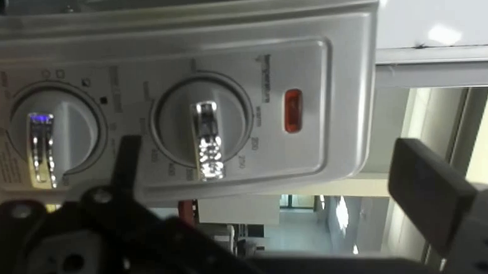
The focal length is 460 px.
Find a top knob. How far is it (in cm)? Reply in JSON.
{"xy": [206, 132], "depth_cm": 16.7}
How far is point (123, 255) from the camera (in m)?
0.10
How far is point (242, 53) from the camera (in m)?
0.17
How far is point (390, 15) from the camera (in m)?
0.51
